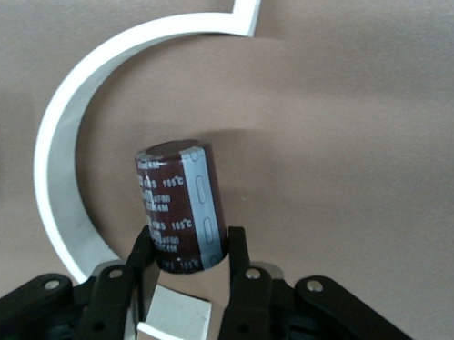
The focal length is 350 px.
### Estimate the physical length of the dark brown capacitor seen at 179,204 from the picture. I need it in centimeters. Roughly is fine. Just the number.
5

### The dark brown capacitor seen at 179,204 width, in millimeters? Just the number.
27

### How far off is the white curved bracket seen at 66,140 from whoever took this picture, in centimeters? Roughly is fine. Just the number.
17

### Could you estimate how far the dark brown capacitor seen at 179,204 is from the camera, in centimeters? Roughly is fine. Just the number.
12

